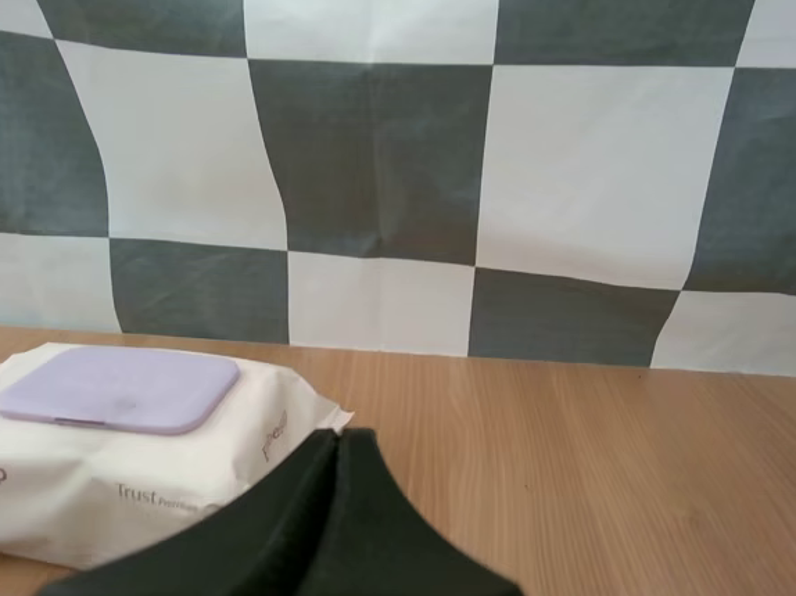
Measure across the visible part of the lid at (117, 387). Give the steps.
Physical size ~ 10.9 cm
Edge pixels: (24, 377), (223, 399)
Apparent size = sqrt((223 - 24)**2 + (399 - 377)**2) = 200 px
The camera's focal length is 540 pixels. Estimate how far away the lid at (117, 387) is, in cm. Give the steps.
Distance from the camera = focal length * physical size / apparent size = 540 * 10.9 / 200 = 29.4 cm
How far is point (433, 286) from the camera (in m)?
0.450
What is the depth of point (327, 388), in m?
0.417
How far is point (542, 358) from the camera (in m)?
0.466
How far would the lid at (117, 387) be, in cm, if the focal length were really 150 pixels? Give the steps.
Distance from the camera = focal length * physical size / apparent size = 150 * 10.9 / 200 = 8.2 cm
